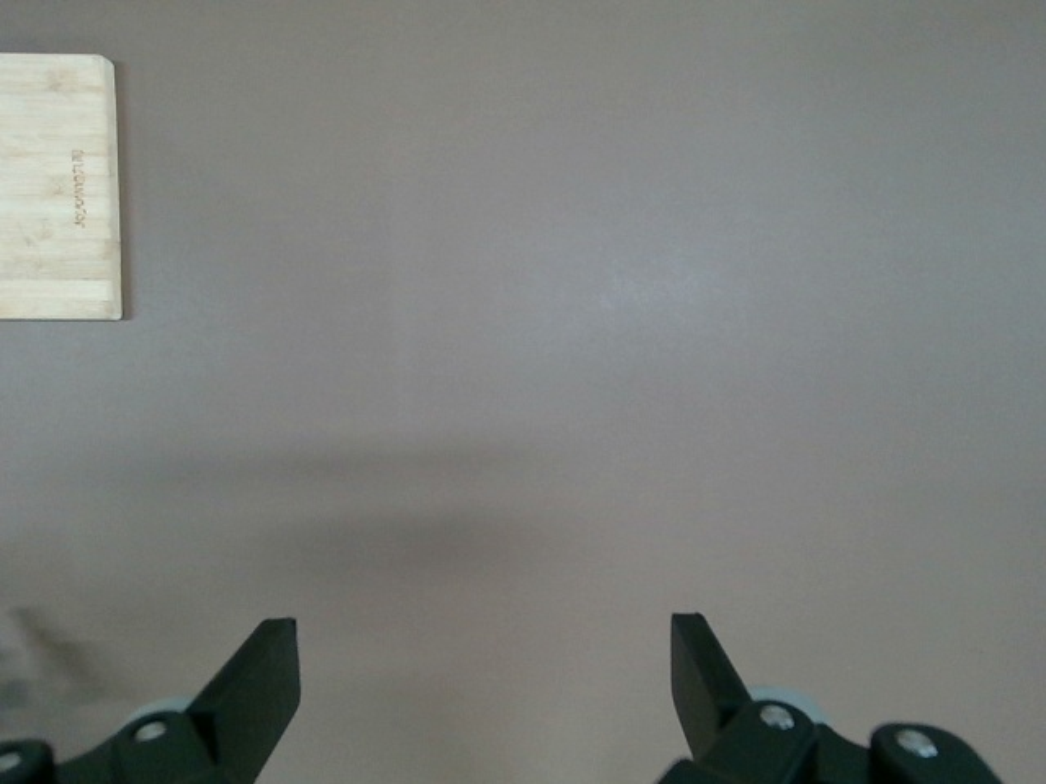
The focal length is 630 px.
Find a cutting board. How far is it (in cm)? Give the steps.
Location: (59, 191)
Opposite edges: (60, 54), (60, 317)
Size in the image = 317 - 54 = 263 px
Actual size ≈ 23.9 cm
Depth = focal length · actual size / size in the image = 630 · 23.9 / 263 = 57.3 cm
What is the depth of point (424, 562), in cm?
61.8
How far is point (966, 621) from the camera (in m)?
0.612
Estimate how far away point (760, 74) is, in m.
0.579
